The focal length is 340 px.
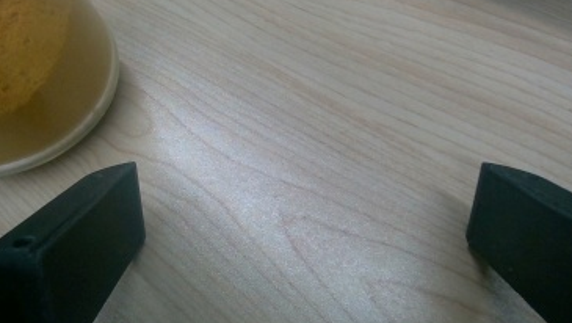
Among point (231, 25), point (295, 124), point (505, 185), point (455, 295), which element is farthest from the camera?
point (231, 25)

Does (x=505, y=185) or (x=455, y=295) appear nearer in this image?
(x=505, y=185)

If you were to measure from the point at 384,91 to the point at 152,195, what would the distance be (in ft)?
0.29

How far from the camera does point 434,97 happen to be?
4.99 inches

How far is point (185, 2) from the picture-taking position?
0.482 feet

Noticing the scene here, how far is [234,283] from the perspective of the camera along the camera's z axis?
9.7cm

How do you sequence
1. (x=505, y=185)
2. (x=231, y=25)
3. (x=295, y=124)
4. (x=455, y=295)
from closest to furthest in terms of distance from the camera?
(x=505, y=185), (x=455, y=295), (x=295, y=124), (x=231, y=25)

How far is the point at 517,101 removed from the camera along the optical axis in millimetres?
127

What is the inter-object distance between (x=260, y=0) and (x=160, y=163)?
0.282 feet

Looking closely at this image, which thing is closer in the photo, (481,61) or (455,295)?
(455,295)

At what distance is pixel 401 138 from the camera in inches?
4.68

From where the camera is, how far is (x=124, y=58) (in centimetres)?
13.2

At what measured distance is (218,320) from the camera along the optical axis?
0.303 feet

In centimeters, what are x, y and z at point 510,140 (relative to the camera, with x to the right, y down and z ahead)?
(7.7, -0.7, 12.0)

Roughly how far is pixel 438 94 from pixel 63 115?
0.13 metres

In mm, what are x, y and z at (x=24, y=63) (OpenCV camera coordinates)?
(-69, -26, 86)

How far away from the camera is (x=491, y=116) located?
0.406 feet

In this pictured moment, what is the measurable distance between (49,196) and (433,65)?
145 millimetres

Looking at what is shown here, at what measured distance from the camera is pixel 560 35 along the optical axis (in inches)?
5.60

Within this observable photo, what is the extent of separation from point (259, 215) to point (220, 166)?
2.1 centimetres

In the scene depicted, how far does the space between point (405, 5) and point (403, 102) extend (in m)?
0.05

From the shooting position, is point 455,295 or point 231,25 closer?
point 455,295

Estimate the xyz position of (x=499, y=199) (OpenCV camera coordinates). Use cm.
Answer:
(4.8, 0.9, 7.8)
